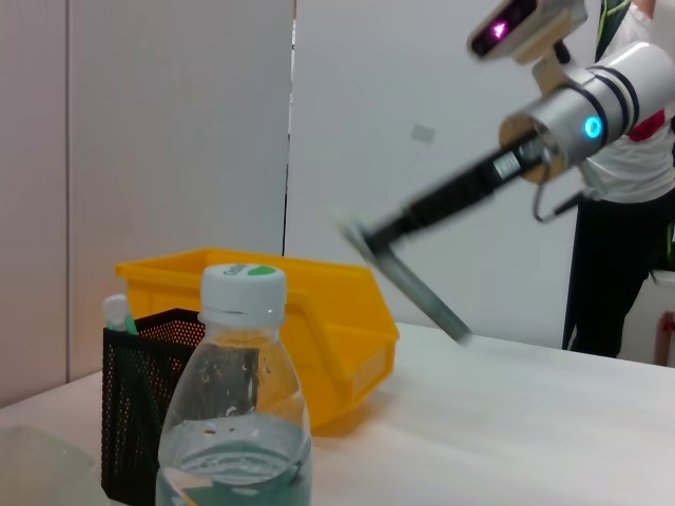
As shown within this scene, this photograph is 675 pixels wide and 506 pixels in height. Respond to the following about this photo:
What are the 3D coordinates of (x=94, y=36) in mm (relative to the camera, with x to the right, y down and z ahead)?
(-210, -195, 577)

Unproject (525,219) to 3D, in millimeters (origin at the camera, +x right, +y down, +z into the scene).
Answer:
(251, -46, 829)

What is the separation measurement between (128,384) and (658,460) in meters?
0.408

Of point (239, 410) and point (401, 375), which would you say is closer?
point (239, 410)

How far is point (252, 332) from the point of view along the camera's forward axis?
232mm

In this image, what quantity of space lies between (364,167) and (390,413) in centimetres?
40.8

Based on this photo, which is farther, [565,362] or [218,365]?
[565,362]

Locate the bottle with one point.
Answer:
(237, 422)

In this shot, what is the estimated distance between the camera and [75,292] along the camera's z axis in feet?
1.950

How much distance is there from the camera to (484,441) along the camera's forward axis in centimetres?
52.7

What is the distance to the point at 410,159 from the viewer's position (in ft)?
2.828

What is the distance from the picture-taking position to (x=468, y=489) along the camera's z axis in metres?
0.447

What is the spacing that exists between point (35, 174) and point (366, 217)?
462 mm

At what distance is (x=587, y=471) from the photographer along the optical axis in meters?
0.484

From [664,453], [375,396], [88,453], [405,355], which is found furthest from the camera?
[405,355]

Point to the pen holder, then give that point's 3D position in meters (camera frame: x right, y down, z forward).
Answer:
(141,389), at (-0.113, 0.080, 0.388)

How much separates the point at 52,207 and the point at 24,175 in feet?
0.126

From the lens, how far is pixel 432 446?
1.676 ft

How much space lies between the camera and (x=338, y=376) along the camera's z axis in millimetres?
481

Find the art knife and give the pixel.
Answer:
(418, 283)
